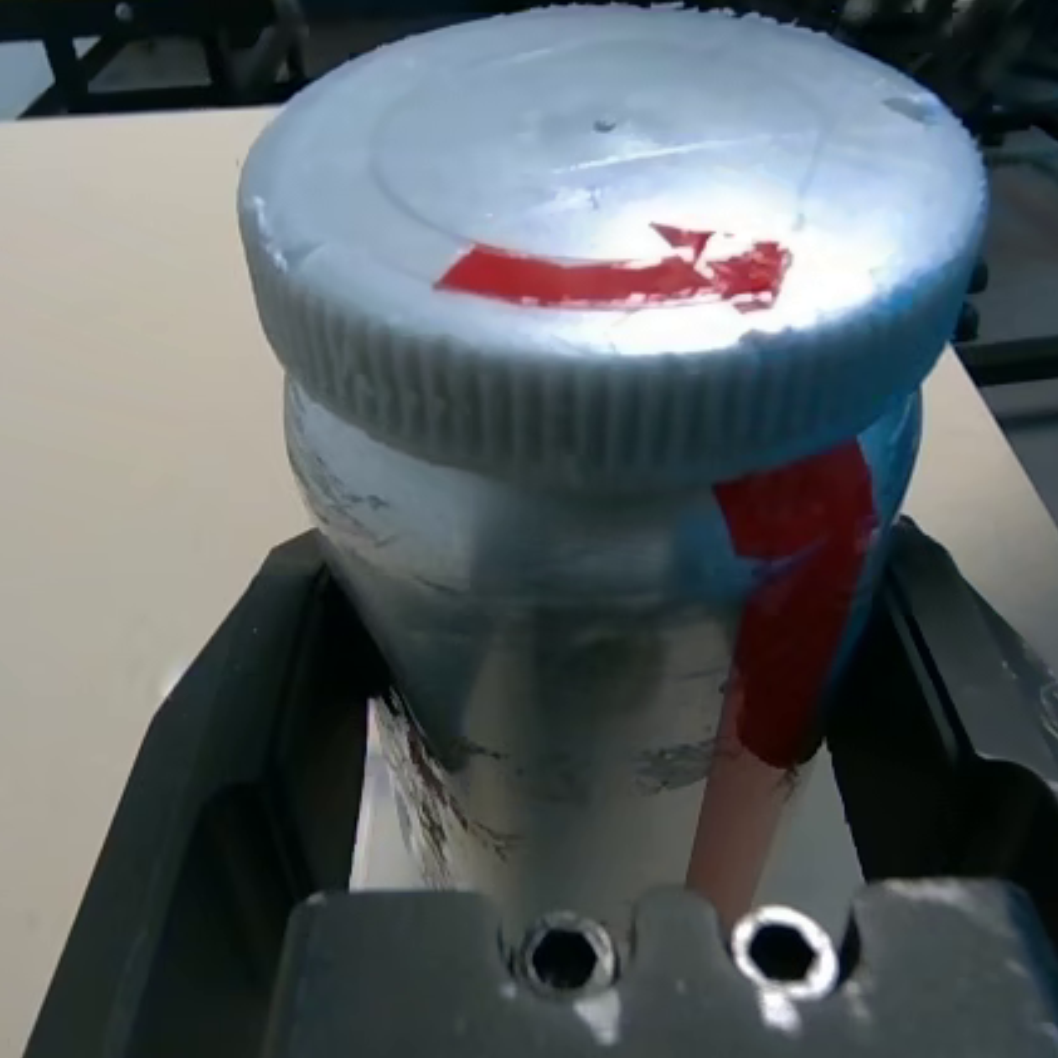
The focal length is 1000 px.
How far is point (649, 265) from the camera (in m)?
0.07
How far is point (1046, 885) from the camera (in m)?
0.08
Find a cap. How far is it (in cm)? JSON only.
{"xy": [614, 245], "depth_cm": 7.3}
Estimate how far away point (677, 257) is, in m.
0.07
